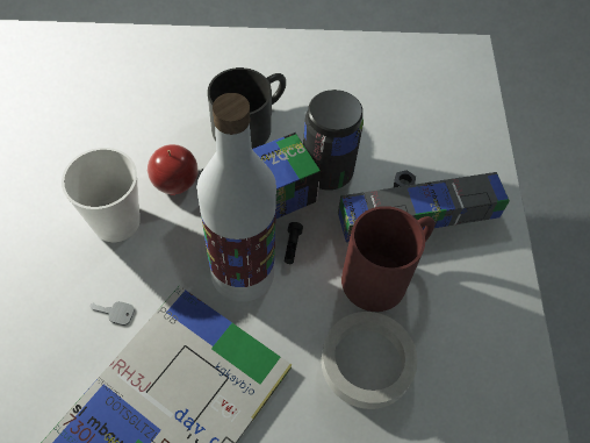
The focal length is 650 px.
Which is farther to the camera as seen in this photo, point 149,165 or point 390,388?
point 149,165

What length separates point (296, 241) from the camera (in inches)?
31.09

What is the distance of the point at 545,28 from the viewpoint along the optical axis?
2255 mm

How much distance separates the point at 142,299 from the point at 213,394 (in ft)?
0.478

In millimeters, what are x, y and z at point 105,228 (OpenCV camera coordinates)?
(-223, 8, 753)

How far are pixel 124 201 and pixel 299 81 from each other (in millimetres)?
347

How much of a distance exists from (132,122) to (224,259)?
0.318 m

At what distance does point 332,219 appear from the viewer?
82.2 centimetres

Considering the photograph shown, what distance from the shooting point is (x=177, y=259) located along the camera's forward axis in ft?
2.574

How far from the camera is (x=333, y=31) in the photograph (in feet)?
3.263

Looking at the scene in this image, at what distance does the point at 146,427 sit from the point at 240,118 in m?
0.354

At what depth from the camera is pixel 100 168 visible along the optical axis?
2.515ft

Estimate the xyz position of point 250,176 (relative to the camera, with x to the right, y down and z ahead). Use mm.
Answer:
(-40, -41, 578)

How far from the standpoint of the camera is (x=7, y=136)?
870mm

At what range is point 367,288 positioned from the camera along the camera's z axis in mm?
715

